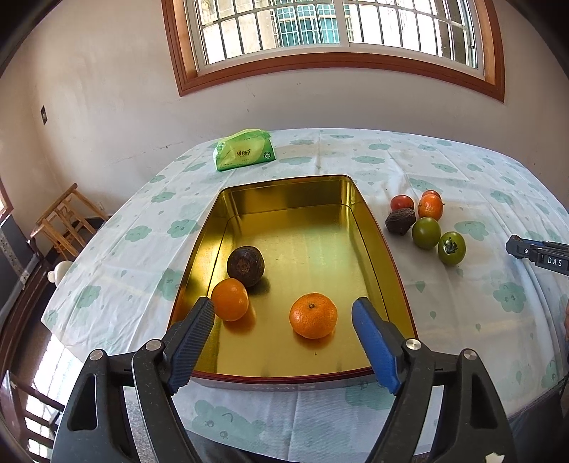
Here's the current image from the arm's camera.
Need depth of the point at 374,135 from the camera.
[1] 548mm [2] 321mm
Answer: 1
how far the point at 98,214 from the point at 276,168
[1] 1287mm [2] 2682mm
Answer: 1
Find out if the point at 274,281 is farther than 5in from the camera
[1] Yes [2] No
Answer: 1
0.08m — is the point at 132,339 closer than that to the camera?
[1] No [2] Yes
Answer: 1
